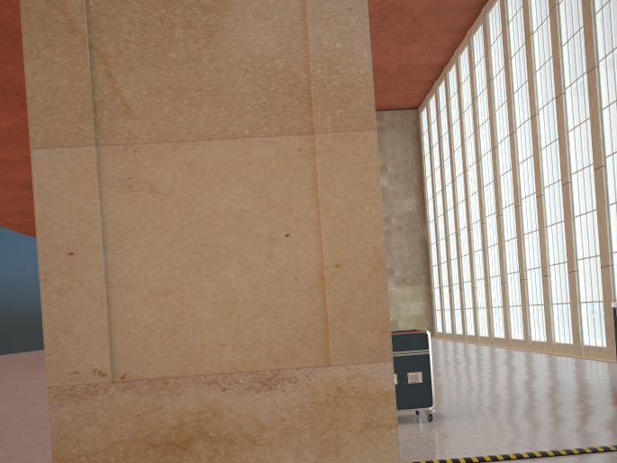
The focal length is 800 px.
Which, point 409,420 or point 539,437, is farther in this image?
point 409,420

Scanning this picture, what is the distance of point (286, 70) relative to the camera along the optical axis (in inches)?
286

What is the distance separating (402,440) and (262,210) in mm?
5647

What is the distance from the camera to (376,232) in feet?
23.3

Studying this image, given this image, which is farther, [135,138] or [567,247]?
[567,247]

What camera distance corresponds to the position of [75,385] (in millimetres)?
6884

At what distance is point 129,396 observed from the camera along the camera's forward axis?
6.89 meters

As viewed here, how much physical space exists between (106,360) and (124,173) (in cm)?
164

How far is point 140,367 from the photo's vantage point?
6946mm

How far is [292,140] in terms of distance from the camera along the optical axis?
721 cm

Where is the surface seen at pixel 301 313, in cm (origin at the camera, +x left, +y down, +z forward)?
(6, 73, 704)

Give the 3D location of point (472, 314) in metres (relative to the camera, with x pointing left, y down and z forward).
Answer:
(-10.13, 5.13, 48.69)

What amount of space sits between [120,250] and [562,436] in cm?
684

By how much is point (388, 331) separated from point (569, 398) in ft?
29.8

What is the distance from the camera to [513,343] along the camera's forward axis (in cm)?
3977

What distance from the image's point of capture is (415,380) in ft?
43.3

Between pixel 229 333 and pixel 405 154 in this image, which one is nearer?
pixel 229 333

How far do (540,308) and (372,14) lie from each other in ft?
58.4

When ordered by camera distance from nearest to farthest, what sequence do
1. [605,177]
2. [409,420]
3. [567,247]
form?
[409,420] → [605,177] → [567,247]

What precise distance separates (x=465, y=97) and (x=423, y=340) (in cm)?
3691

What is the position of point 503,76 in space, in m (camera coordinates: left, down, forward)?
(-9.63, -7.61, 39.91)

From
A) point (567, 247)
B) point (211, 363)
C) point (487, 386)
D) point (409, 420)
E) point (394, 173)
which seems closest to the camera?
point (211, 363)

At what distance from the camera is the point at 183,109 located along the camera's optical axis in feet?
23.6
